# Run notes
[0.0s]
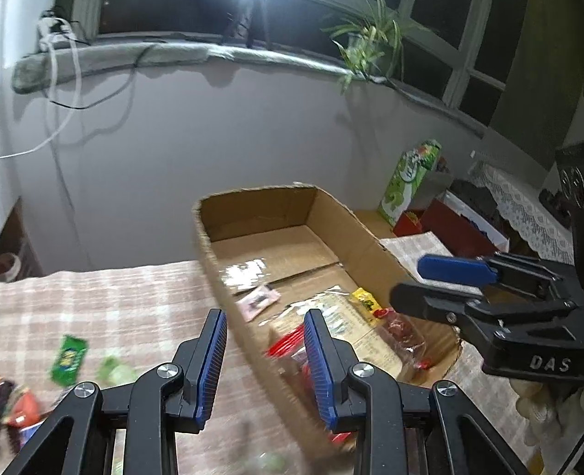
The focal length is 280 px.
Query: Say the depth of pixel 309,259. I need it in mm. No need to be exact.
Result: 331 mm
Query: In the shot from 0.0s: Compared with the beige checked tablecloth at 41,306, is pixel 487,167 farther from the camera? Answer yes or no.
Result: Yes
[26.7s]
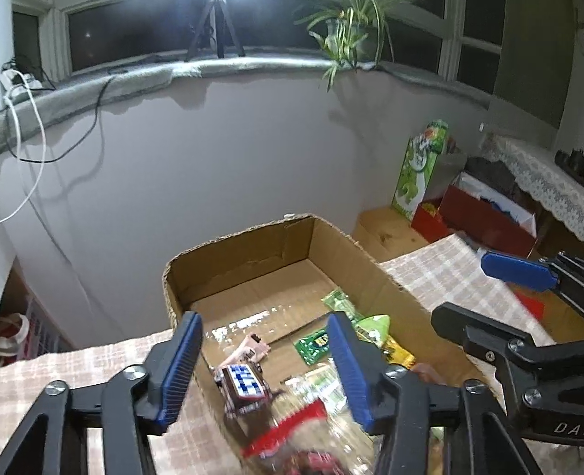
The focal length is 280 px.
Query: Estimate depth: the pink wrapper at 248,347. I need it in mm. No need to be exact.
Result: 222 mm
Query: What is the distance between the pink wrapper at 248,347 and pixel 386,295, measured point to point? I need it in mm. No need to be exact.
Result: 128 mm
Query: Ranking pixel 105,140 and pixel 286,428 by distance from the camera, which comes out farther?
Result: Pixel 105,140
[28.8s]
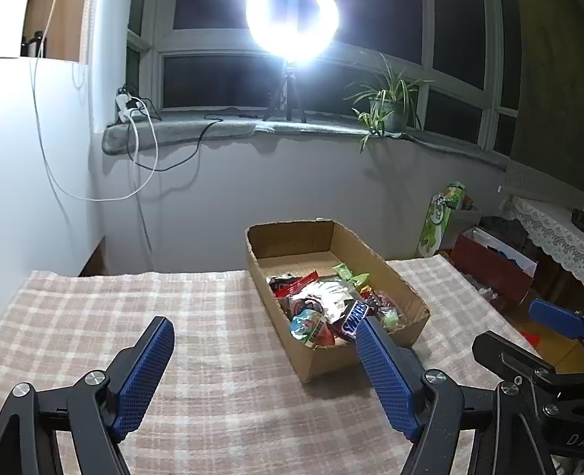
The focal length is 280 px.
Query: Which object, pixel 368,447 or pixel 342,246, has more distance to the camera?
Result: Pixel 342,246
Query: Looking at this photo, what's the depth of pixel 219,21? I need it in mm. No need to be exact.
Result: 1096 mm
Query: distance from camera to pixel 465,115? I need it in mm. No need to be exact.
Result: 1636 mm
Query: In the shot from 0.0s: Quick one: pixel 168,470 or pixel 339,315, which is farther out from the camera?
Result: Pixel 339,315
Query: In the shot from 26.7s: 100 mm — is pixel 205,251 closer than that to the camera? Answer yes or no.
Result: No
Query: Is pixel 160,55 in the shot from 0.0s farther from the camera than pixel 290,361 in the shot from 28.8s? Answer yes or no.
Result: Yes
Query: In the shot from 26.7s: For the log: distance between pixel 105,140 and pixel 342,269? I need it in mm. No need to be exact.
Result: 472 mm
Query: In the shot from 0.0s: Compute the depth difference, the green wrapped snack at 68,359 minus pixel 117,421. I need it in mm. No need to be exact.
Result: 107 mm
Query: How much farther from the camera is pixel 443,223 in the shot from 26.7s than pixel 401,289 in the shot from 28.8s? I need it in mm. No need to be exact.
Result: 373 mm
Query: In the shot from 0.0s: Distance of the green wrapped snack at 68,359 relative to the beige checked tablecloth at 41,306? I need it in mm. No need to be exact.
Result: 69 mm
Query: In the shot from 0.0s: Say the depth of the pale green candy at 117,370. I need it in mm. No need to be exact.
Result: 173 mm
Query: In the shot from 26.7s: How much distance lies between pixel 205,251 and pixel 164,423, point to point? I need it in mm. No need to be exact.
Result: 192 mm
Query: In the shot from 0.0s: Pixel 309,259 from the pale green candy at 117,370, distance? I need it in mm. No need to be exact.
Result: 235 mm
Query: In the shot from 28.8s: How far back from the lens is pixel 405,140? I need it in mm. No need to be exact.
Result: 816 mm
